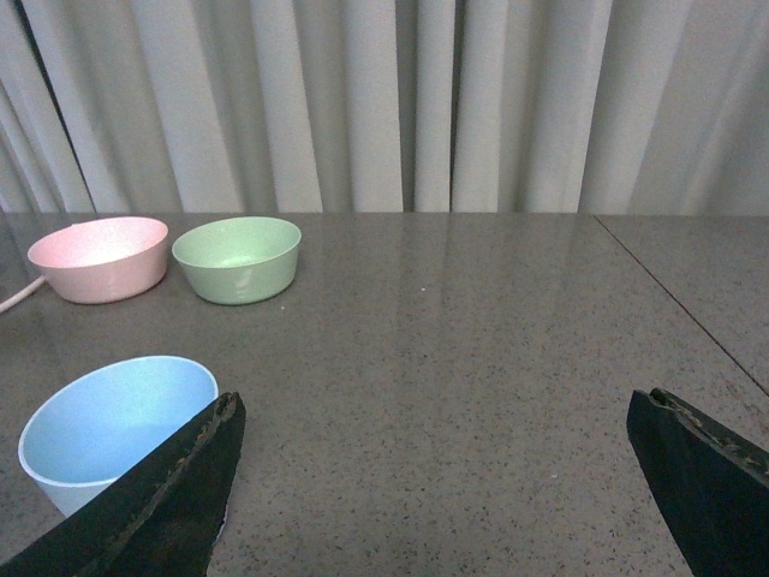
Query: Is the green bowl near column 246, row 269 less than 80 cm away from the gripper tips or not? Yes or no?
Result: Yes
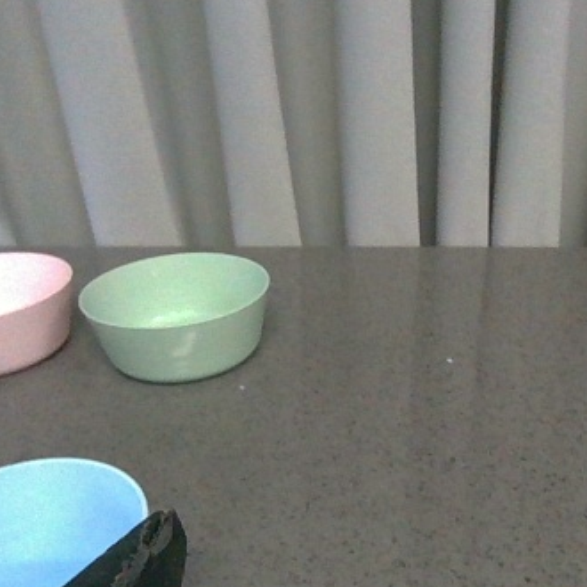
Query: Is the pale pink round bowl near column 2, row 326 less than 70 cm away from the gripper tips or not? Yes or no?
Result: Yes
